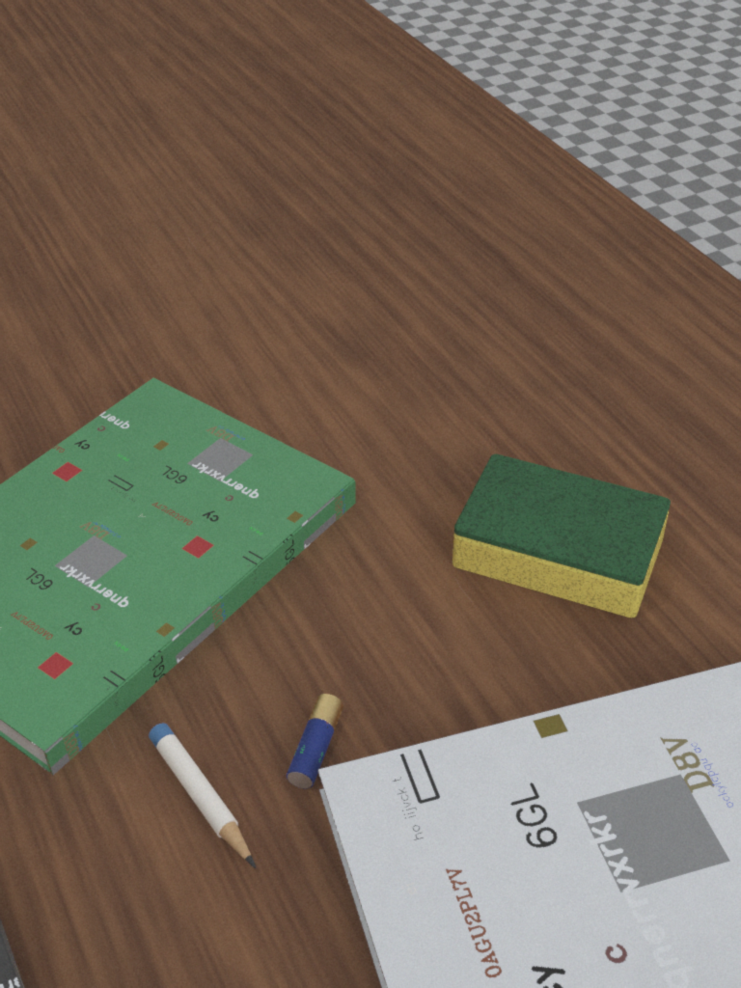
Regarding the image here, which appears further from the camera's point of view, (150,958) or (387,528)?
(387,528)

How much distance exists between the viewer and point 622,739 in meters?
0.620

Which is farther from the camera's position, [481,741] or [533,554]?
[533,554]

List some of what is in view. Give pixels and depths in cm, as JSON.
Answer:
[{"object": "battery", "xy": [315, 741], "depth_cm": 62.6}, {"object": "book", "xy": [139, 556], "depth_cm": 71.4}]

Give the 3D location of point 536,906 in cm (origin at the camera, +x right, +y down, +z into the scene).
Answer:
(7.4, 18.3, 55.4)

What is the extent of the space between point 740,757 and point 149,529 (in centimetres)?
35.0

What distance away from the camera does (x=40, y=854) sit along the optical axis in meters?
0.596

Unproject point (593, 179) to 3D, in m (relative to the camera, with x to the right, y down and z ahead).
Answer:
(0.191, -0.268, 1.067)

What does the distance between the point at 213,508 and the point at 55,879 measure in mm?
239

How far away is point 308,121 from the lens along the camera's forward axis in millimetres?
1152

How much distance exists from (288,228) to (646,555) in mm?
463

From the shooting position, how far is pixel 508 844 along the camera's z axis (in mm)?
577

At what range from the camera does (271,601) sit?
71.4 centimetres

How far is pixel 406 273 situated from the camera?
96.3cm

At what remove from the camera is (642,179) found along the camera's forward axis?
285.0 cm

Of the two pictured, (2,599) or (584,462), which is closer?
(2,599)

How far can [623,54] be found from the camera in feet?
10.985

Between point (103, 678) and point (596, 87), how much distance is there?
113.69 inches
